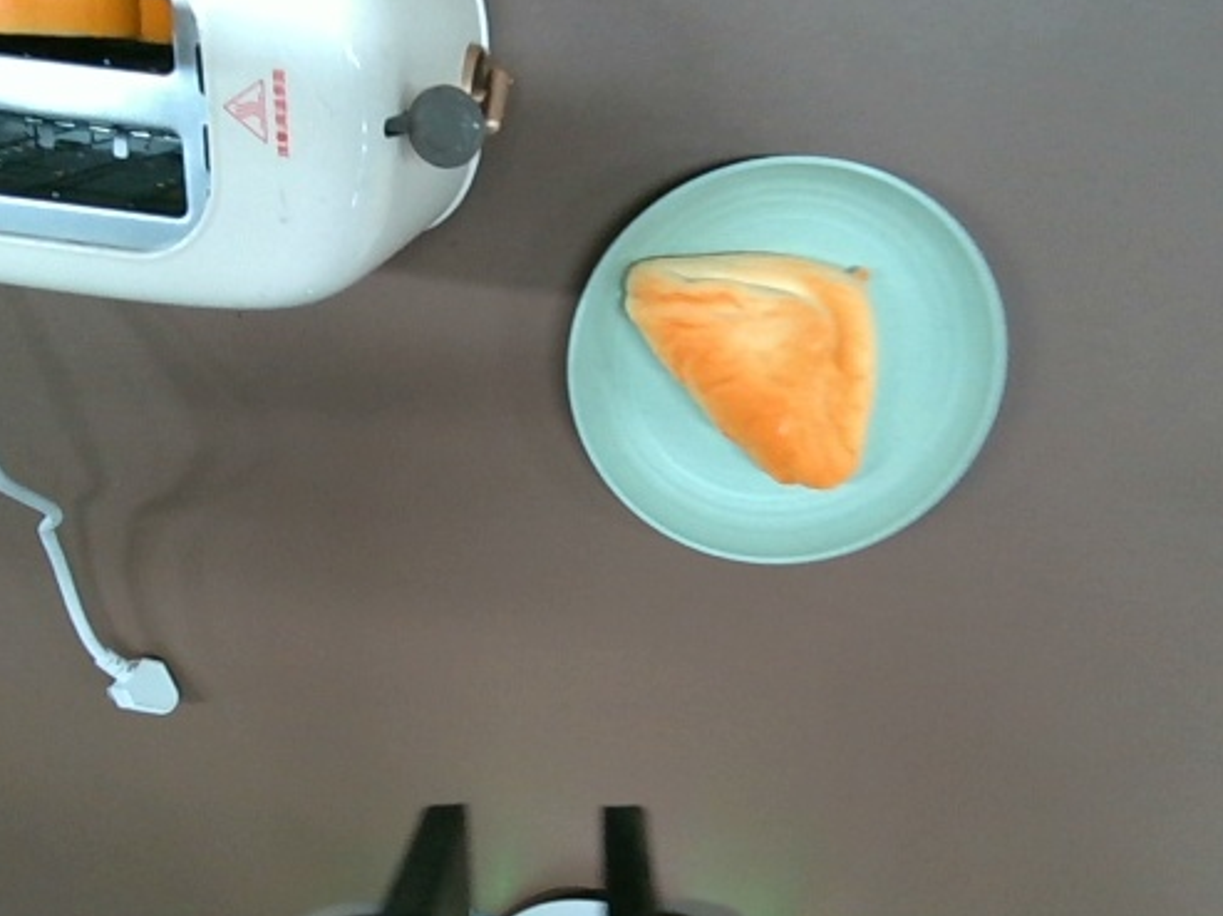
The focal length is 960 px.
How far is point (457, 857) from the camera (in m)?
0.140
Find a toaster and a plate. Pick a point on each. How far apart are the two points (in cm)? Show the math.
Toaster: pixel (169, 107), depth ~ 28.3 cm
Plate: pixel (658, 455), depth ~ 48.4 cm
Difference in the image plane ~ 18.3 cm
Depth difference = 48.4 - 28.3 = 20.1 cm
Distance = sqrt(difference in the image plane**2 + depth difference**2) = sqrt(18.3**2 + 20.1**2) = 27.2 cm
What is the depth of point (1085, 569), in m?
0.501
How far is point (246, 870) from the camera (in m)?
0.671
